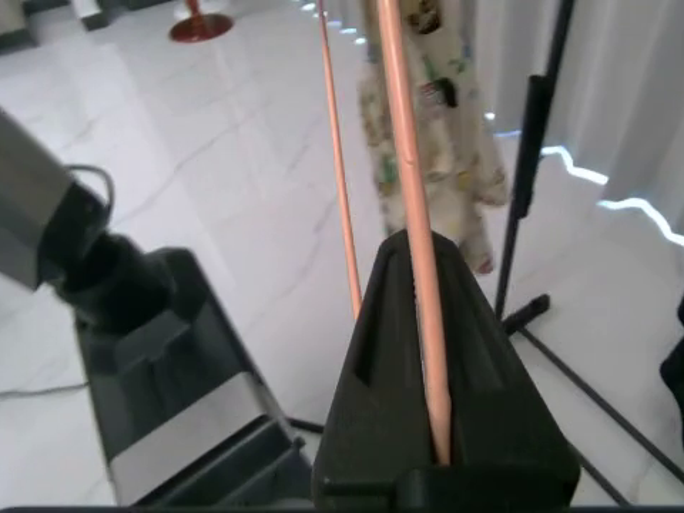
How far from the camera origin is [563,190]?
1565 mm

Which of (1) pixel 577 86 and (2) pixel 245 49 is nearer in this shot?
(1) pixel 577 86

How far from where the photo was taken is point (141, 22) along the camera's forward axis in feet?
10.373

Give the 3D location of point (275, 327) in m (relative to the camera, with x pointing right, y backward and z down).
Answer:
(-0.190, -1.366, 0.206)

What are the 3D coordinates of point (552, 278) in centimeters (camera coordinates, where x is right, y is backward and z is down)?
(63.5, -134.0, 6.7)

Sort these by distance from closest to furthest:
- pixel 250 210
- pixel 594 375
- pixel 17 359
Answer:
pixel 594 375, pixel 17 359, pixel 250 210

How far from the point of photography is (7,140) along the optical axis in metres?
0.379

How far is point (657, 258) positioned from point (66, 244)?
1.500 m

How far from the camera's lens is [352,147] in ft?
6.223

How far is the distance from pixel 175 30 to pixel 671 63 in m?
2.811

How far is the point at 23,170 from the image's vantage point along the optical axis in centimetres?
38.1

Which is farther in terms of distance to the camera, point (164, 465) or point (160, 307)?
point (160, 307)

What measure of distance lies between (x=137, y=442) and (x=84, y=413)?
0.955 m

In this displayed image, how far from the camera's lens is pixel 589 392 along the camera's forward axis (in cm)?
109.0

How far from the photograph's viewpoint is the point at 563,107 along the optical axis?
158.7cm

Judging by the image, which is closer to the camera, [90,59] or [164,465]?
[164,465]

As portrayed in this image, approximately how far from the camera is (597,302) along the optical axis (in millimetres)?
1261

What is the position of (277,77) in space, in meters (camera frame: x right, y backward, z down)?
(-0.326, -2.377, -0.914)

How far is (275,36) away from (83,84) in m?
1.101

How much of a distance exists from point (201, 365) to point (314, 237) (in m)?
1.151

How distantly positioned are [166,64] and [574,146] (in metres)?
2.231

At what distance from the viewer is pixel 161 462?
1.348ft

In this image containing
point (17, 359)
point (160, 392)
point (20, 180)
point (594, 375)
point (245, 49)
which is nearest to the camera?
point (20, 180)
